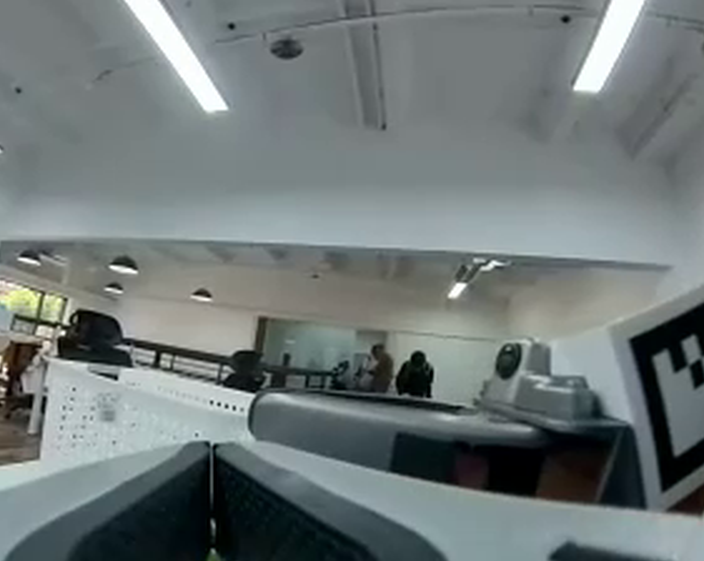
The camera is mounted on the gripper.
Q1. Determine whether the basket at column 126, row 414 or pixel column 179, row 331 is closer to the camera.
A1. The basket at column 126, row 414.

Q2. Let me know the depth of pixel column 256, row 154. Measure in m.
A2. About 3.85 m.

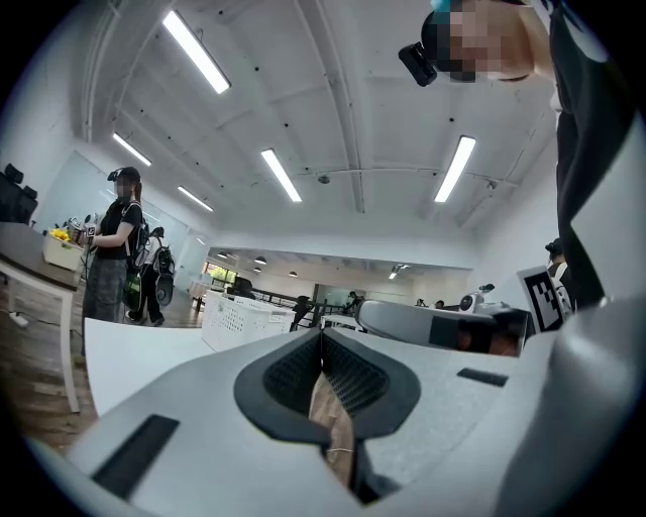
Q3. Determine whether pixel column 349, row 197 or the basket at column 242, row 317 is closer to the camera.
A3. The basket at column 242, row 317.

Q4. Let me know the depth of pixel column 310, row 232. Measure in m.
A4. About 4.06 m.

